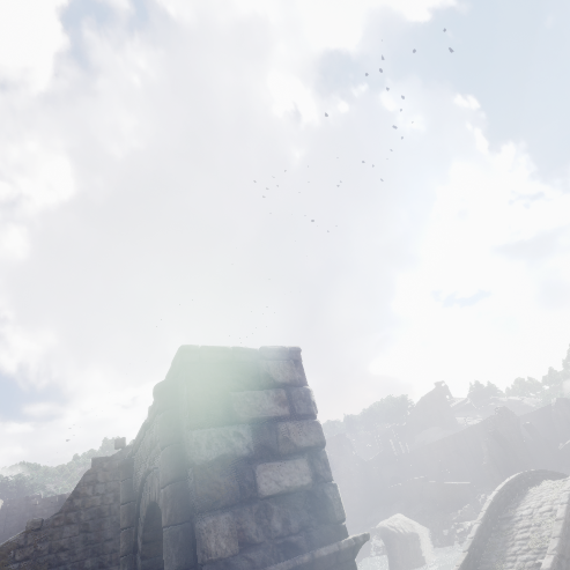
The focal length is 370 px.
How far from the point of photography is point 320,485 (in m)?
6.38

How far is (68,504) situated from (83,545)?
1.56 meters

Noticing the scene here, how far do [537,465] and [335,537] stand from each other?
39678mm

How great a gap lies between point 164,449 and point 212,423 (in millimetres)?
1026

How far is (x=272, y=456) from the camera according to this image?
6354 mm

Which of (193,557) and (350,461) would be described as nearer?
(193,557)

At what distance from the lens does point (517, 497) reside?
15217 millimetres

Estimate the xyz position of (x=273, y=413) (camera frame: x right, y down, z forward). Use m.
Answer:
(-0.20, 2.50, 6.79)

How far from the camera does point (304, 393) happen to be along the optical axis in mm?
7334

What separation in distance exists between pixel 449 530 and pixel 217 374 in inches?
1355

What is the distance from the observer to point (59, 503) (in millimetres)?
28940

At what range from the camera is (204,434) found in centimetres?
600

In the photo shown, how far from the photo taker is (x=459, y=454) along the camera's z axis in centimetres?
4389

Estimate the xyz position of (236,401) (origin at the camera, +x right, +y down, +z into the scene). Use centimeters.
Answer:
(-86, 220, 661)

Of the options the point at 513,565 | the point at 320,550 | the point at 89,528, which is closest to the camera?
the point at 320,550

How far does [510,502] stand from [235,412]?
15879mm

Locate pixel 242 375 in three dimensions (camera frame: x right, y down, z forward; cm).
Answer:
(-80, 183, 708)

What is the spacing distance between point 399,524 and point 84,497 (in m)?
27.1

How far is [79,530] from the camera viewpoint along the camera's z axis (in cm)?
1341

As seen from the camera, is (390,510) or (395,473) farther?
(395,473)

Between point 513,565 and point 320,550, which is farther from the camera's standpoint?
point 513,565

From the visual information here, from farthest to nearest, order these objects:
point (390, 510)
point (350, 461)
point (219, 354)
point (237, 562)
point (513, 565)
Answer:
point (350, 461)
point (390, 510)
point (513, 565)
point (219, 354)
point (237, 562)

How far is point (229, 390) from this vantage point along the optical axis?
676 centimetres
